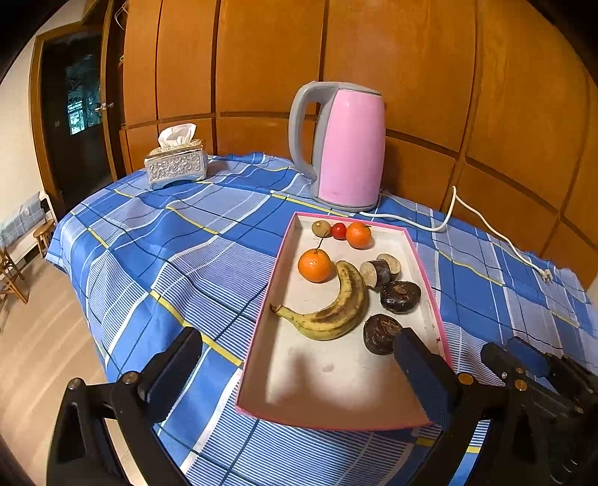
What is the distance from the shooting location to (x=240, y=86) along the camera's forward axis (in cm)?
54.2

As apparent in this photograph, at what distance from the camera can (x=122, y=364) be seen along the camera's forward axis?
0.609ft

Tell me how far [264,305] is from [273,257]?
11.4cm

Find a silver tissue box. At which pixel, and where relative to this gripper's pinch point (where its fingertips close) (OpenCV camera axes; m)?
(176, 163), offset (-0.310, -0.283, 0.363)

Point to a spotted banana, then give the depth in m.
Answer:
(336, 305), 0.224 m

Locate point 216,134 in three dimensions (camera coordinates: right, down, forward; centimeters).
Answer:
(-28.1, -44.2, 68.1)

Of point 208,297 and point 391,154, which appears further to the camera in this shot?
point 391,154

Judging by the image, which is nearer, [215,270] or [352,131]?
[215,270]

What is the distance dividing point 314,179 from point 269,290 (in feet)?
0.88

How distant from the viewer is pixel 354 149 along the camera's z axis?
0.35m

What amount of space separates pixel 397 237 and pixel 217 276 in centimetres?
28.1

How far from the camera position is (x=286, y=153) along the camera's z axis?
642 millimetres

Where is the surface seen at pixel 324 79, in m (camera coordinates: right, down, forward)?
(0.071, -0.466, 0.453)

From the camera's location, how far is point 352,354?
20.8cm

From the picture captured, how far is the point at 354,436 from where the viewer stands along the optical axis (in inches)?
5.82

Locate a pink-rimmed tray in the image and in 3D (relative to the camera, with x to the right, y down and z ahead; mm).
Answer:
(339, 380), at (39, 109, 186)

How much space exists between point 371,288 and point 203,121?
2.566 feet

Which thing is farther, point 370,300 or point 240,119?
point 240,119

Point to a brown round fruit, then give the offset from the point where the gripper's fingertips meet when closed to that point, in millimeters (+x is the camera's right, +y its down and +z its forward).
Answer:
(321,228), offset (38, -83, 217)

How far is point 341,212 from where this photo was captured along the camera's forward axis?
0.42 m

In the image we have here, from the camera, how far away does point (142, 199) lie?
46.1 cm

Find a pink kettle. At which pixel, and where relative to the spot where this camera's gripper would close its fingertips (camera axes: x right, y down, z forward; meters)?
[348, 148], offset (0.088, -0.226, 0.226)
